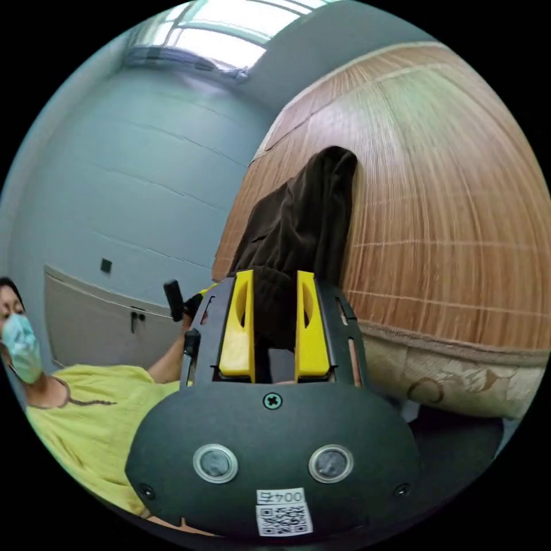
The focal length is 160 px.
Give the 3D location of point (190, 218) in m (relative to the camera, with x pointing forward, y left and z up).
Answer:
(1.218, 0.749, 0.532)

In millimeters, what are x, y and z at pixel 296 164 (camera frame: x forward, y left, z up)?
(433, -63, 367)

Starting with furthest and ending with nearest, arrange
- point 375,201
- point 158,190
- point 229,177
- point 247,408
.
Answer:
point 229,177 → point 158,190 → point 375,201 → point 247,408

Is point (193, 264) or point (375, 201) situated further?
point (193, 264)

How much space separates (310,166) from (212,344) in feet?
0.984

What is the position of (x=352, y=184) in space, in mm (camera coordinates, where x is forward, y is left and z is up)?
(240, -138, 171)

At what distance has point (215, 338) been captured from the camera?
0.070 m

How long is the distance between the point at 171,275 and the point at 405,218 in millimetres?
1481

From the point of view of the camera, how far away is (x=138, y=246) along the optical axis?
3.302ft

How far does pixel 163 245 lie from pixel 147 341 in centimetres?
84.2

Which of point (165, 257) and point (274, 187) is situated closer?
point (274, 187)

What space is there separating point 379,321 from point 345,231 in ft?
0.473

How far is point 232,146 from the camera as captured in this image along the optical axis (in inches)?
50.44

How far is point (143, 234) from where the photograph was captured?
1014 mm

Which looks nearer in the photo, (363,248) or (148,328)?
(363,248)

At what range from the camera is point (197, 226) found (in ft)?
4.137

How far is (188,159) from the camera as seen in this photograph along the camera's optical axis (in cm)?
109.4

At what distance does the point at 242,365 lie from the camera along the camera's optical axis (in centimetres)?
6.1

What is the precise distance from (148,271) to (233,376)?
1.466m

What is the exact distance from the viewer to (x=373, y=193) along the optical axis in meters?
0.202

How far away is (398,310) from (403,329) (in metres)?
0.021

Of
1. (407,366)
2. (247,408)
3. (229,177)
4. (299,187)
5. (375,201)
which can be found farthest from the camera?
(229,177)

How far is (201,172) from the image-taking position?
1.187m
